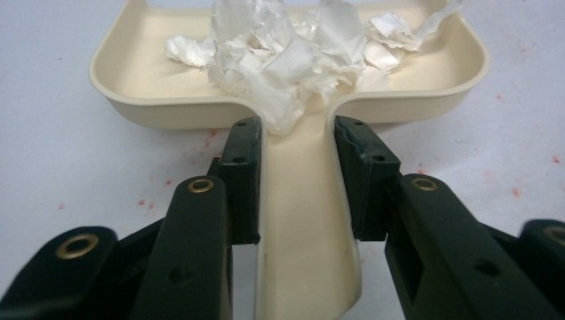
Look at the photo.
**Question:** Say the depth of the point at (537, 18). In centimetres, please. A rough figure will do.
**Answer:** Around 18 cm.

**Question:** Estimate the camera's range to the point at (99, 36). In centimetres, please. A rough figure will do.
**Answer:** I'd estimate 18 cm.

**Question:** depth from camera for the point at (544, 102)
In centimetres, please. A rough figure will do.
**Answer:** Somewhere near 16 cm.

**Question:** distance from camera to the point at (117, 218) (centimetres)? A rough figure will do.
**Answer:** Looks like 15 cm.

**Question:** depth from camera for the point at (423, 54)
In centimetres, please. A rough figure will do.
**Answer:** Roughly 13 cm from the viewpoint.

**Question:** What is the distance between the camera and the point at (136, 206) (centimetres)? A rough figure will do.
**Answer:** Depth: 15 cm.

